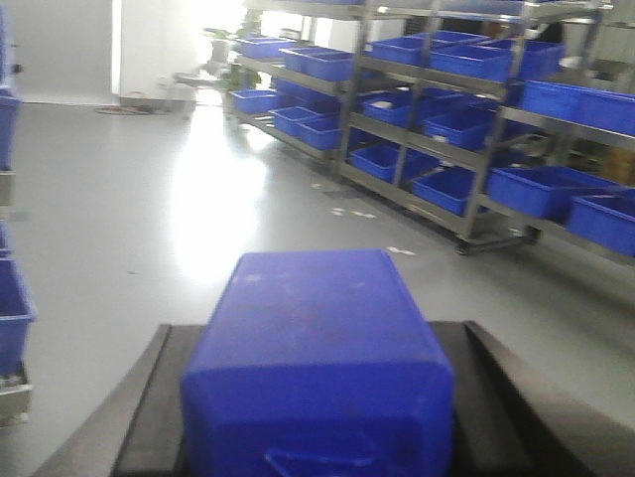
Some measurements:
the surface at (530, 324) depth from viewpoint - 86.2 inches
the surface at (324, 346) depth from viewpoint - 3.2 inches
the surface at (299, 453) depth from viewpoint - 2.8 inches
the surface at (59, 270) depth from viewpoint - 81.3 inches
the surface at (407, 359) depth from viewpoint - 3.0 inches
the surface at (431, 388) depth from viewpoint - 2.9 inches
